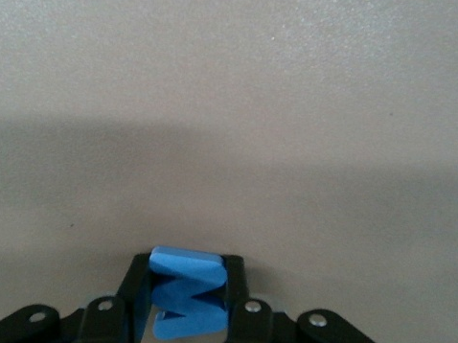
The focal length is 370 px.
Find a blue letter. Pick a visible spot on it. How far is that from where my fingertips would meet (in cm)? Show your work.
Where the fingertips would meet: pixel (188, 289), depth ≈ 16.4 cm
Blue letter: pixel (182, 293), depth ≈ 14.6 cm
Ahead = object depth − fingertip depth = 14.6 − 16.4 = -1.8 cm
Right of the fingertips ≈ -0.1 cm
Down from the fingertips ≈ -0.5 cm
Straight-line distance = √(ahead² + right² + down²) = √((-1.8)² + (-0.1)² + (-0.5)²) = 1.9 cm
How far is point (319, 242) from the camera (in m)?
0.155
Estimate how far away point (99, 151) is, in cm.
14.7
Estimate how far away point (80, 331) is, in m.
0.101
